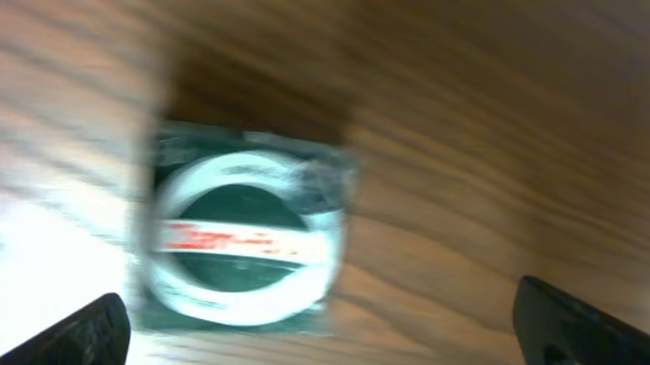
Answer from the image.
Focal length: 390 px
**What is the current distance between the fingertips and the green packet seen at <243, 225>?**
It measures 0.035 m.

